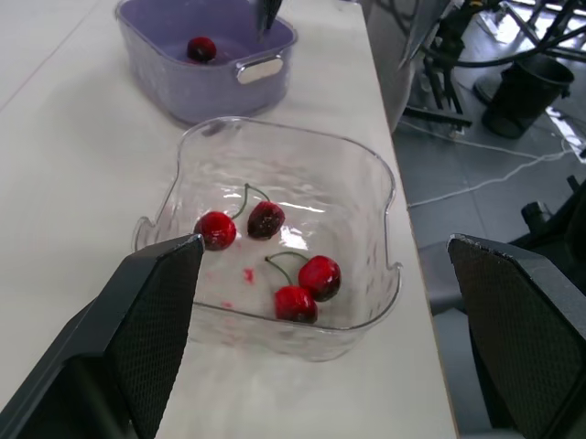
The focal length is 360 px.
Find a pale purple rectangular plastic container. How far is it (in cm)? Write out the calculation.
Pixel: (244, 81)
Endpoints: (130, 61), (289, 61)
Span in the image = 289 - 130 = 159 px
Real span ~ 15.8 cm
Depth = focal length * real span / span in the image = 360 * 15.8 / 159 = 35.8 cm
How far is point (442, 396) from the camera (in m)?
0.238
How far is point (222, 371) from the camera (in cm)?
22.1
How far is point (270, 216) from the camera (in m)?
0.278
